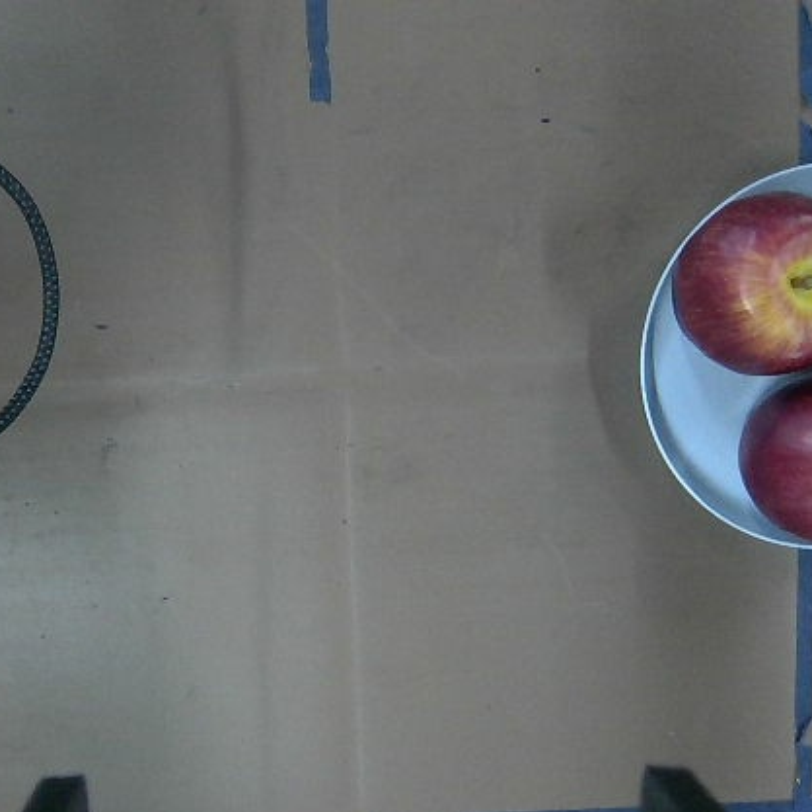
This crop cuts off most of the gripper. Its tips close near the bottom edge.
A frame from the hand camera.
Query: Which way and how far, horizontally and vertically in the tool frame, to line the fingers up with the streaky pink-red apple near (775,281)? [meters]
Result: 0.185 m right, then 0.113 m up
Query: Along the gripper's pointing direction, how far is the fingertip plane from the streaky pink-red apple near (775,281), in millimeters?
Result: 226 mm
